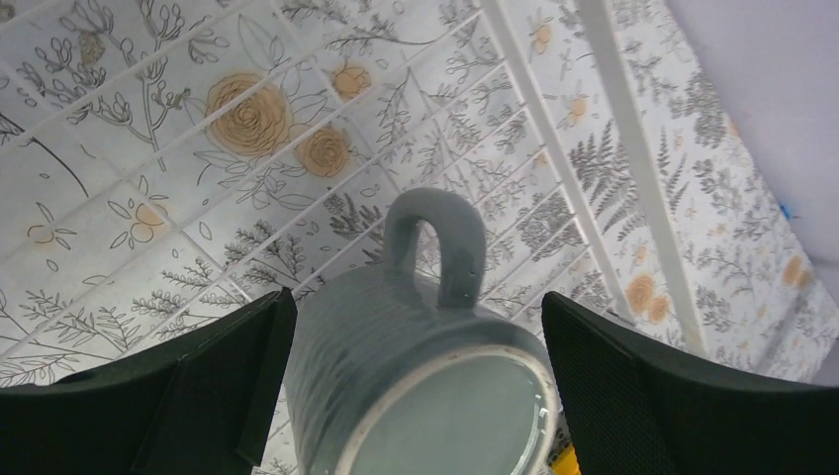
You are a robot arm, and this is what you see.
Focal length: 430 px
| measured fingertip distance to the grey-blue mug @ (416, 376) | 3 centimetres |
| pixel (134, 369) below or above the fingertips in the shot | below |
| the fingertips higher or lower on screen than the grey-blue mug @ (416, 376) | higher |
